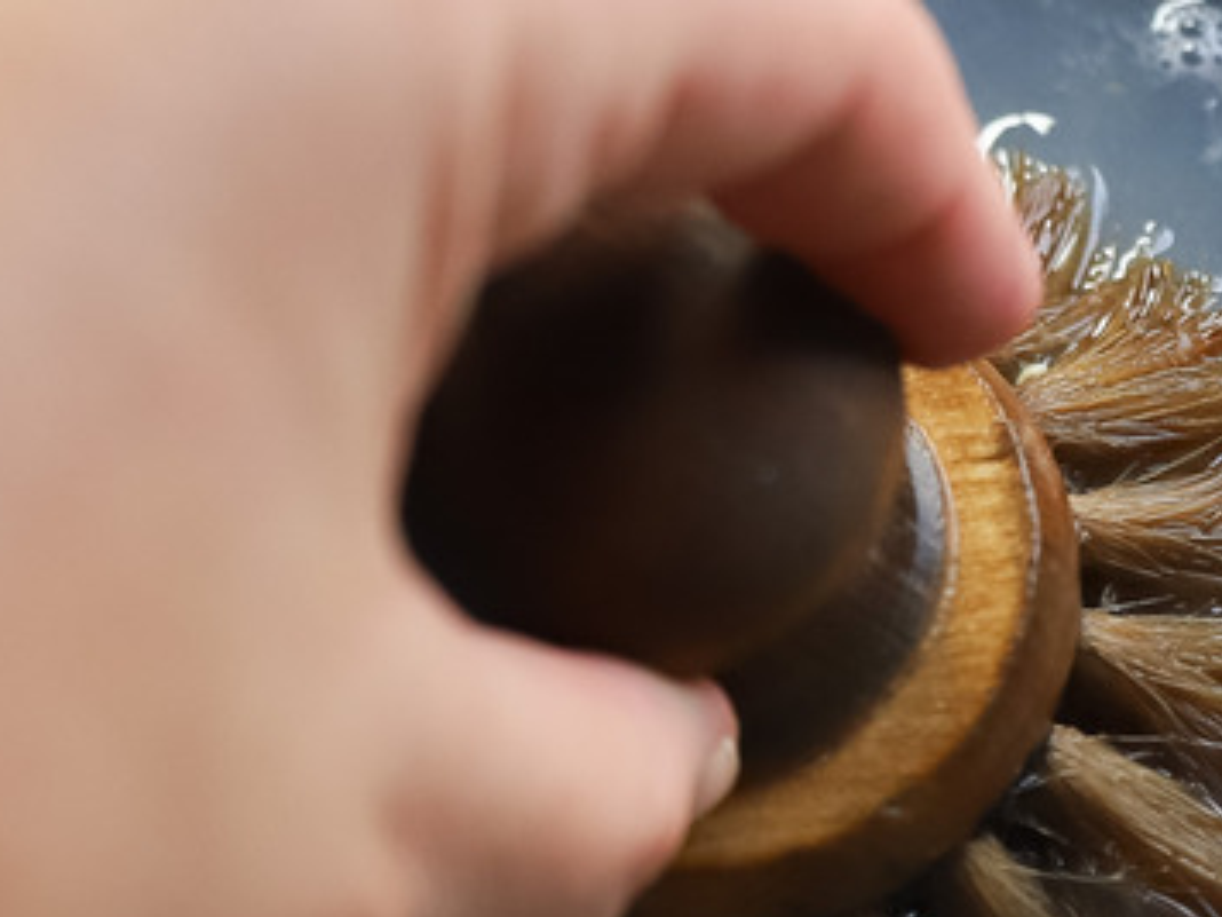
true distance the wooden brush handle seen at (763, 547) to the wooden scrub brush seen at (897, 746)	3.0 cm
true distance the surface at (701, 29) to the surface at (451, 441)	2.9 cm
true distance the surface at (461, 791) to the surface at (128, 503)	2.6 cm
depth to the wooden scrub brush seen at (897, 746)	23.2 cm
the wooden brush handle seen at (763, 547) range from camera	20.6 cm
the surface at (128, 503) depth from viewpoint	17.5 cm
